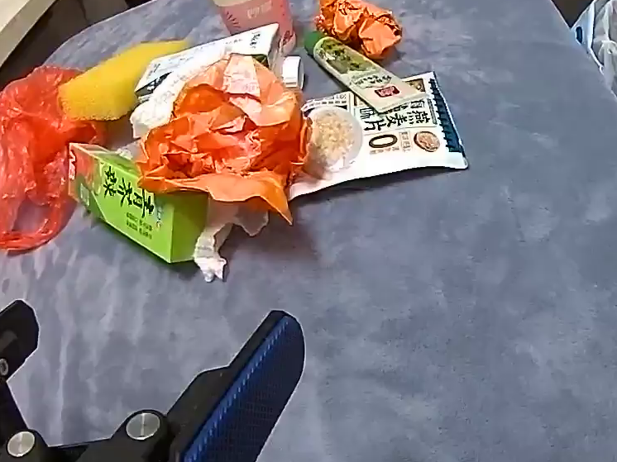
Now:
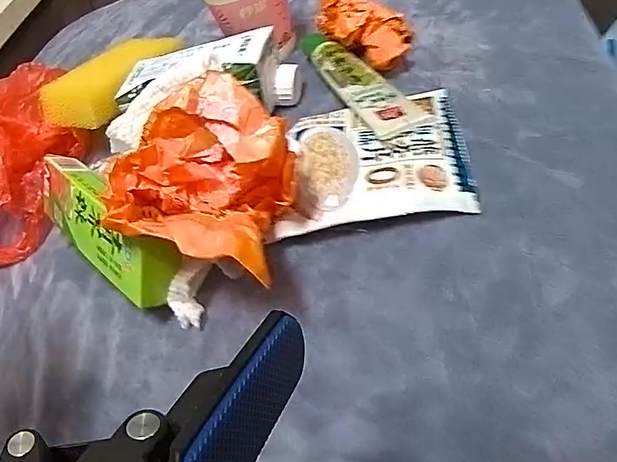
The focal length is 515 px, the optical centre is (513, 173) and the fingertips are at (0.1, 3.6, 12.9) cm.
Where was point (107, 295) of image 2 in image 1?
[133, 262]
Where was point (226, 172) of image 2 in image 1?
[248, 139]
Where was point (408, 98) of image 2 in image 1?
[401, 80]
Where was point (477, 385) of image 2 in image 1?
[473, 308]
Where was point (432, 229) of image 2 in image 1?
[427, 183]
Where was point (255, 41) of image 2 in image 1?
[264, 36]
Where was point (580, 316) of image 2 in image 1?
[559, 248]
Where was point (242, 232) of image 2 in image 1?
[268, 181]
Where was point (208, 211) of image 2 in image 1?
[232, 174]
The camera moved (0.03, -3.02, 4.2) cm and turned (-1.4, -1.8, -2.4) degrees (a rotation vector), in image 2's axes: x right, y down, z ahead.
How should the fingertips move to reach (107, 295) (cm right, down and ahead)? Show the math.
Match in image 1: (133, 262)
Lens distortion: too large to triangulate
Estimated depth ≈ 22.2 cm
Right of the camera ≈ -23.5 cm
Down from the camera ≈ 7.0 cm
Offset = (right, down, depth) − fingertips = (-23.5, 7.0, 22.2) − (0.1, 3.6, 12.9) = (-23.6, 3.4, 9.3) cm
Between the fingers? no
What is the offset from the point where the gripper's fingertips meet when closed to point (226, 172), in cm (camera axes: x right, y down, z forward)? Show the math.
Match in image 1: (248, 139)
Lens distortion: too large to triangulate
Estimated depth ≈ 21.5 cm
Right of the camera ≈ -13.5 cm
Down from the camera ≈ -0.1 cm
Offset = (right, down, depth) − fingertips = (-13.5, -0.1, 21.5) − (0.1, 3.6, 12.9) = (-13.6, -3.7, 8.6) cm
Between the fingers? no
